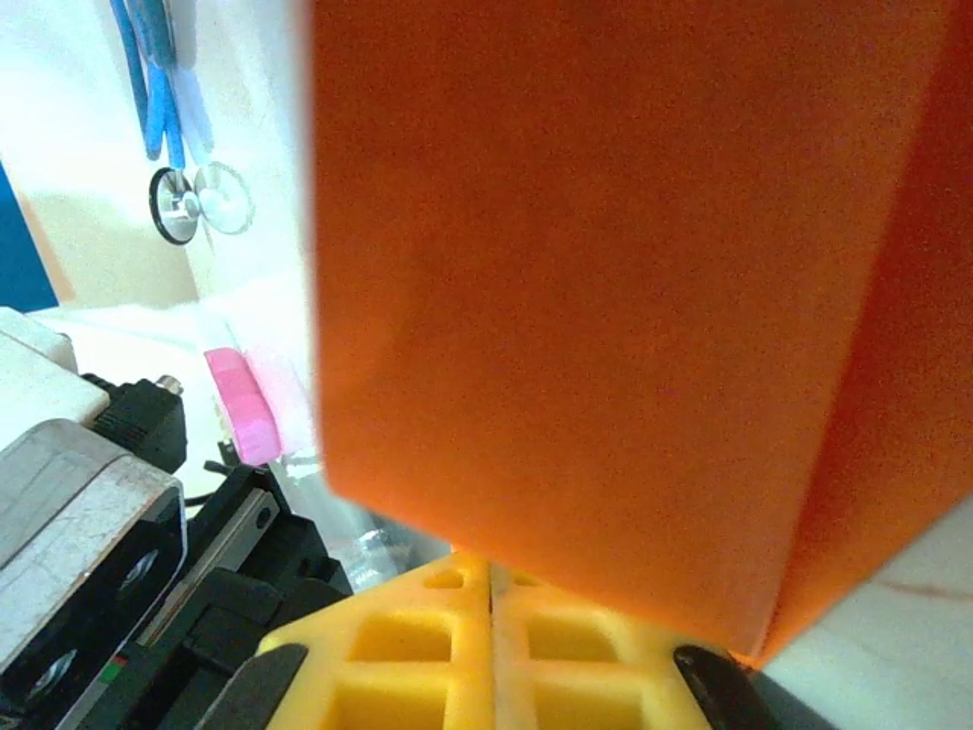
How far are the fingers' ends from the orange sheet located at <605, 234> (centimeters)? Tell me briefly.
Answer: Measured from the fingertips, the orange sheet located at <605, 234> is 6.3 cm away.
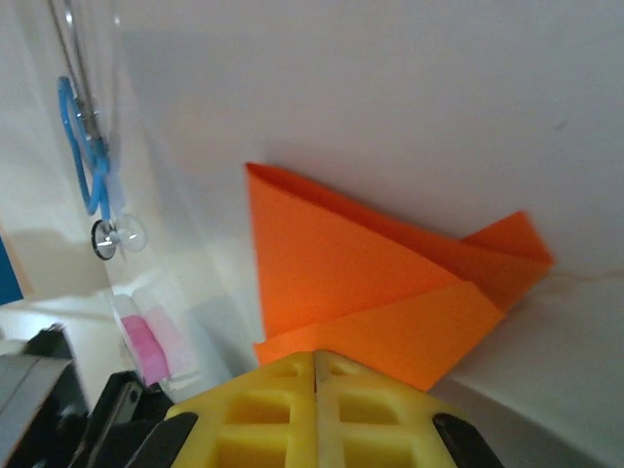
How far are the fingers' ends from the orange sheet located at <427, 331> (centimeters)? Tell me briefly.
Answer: Measured from the fingertips, the orange sheet located at <427, 331> is 3.4 cm away.
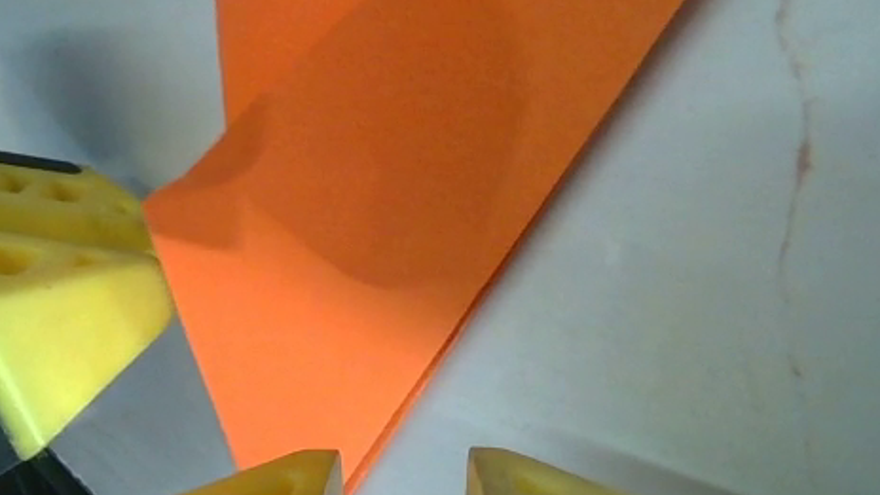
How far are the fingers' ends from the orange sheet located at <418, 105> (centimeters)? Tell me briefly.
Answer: Measured from the fingertips, the orange sheet located at <418, 105> is 5.1 cm away.
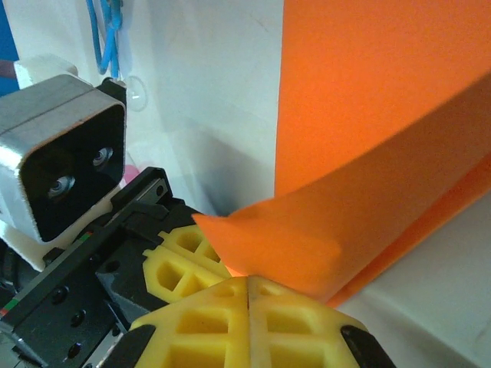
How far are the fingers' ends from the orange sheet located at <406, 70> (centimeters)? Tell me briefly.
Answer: Measured from the fingertips, the orange sheet located at <406, 70> is 7.3 cm away.
